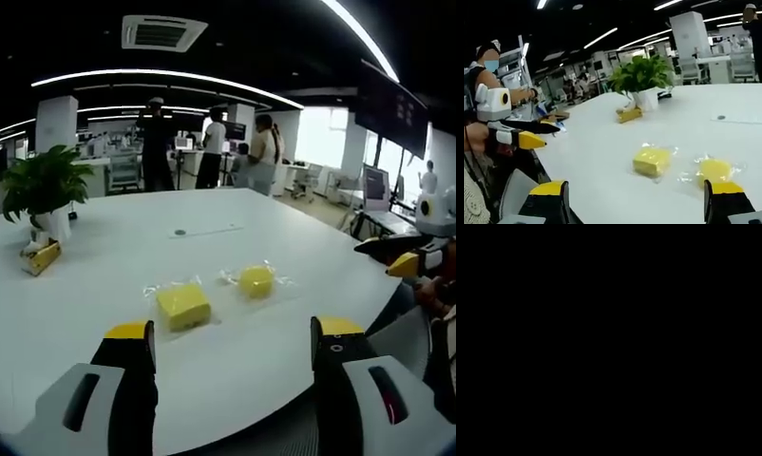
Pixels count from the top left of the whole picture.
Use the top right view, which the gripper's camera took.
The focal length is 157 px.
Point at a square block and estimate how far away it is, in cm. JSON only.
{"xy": [651, 159], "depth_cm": 41.0}
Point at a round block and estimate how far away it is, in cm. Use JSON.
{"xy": [714, 170], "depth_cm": 30.1}
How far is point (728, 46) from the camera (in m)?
4.56
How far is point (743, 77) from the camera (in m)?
2.60
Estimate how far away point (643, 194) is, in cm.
34.8
